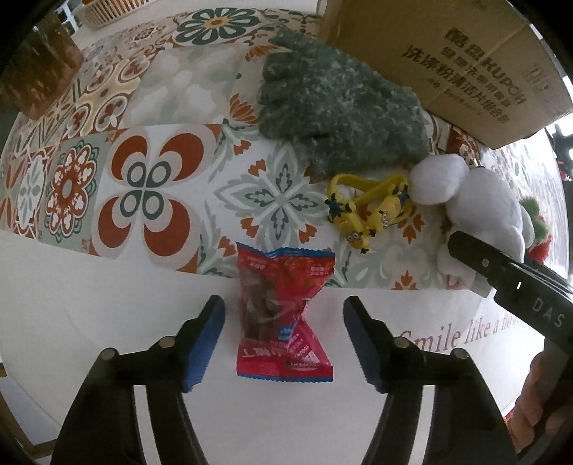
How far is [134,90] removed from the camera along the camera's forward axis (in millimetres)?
122

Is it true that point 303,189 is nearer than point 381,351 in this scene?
No

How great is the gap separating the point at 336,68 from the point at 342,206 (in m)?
0.090

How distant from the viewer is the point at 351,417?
12.9 cm

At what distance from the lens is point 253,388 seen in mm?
123

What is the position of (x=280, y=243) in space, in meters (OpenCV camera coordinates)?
(-0.002, 0.000, 0.129)

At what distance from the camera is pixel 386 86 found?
0.113 meters

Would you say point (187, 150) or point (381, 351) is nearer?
point (381, 351)

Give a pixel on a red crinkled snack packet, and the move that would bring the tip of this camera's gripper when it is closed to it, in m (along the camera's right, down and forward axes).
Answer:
[283,314], offset (0.000, -0.002, -0.033)

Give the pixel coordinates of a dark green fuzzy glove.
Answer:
[333,111]

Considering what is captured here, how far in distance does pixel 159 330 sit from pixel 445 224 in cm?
22.4

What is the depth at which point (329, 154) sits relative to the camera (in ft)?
0.385

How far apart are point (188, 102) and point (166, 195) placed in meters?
0.073

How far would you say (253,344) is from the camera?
10.7 centimetres

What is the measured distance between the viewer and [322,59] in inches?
3.89

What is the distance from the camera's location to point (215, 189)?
126mm

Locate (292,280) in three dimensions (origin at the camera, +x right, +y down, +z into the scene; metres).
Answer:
(0.004, 0.018, 0.104)

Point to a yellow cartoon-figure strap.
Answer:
(369, 211)

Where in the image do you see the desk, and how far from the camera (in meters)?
[107,286], 0.115 meters

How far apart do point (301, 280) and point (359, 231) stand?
0.139 feet
